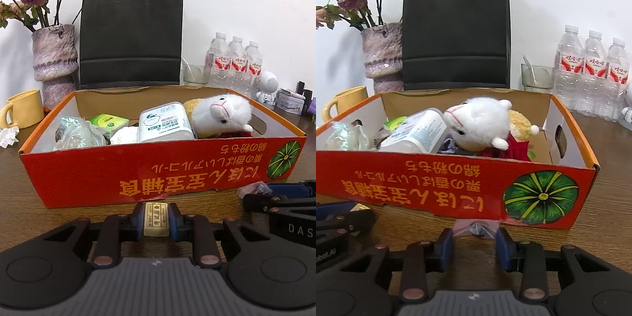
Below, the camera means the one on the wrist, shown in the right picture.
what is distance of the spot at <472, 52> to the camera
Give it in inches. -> Roughly 16.2 inches
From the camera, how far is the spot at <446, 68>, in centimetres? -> Roughly 44.6 centimetres
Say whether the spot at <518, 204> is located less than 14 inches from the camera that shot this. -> Yes
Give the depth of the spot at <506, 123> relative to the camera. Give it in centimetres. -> Roughly 18.8 centimetres
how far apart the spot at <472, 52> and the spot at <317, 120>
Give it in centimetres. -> Roughly 88.7 centimetres
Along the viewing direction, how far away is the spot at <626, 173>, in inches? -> Roughly 9.9 inches
